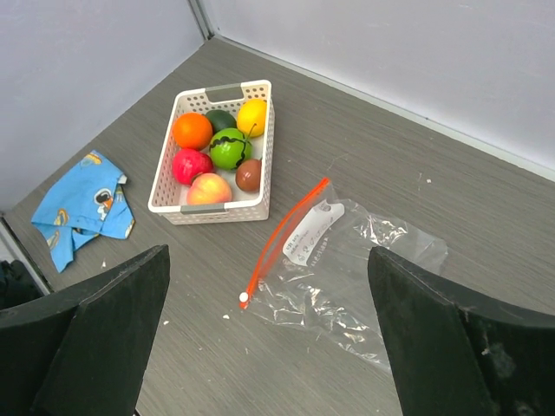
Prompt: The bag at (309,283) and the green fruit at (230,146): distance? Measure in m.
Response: roughly 0.286 m

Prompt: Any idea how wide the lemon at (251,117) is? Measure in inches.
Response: roughly 2.2 in

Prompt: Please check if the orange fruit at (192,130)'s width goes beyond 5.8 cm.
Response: yes

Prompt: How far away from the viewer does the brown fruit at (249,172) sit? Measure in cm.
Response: roughly 62.5 cm

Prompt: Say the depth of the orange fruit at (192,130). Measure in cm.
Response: roughly 66.4 cm

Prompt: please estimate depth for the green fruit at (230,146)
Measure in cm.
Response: roughly 63.4 cm

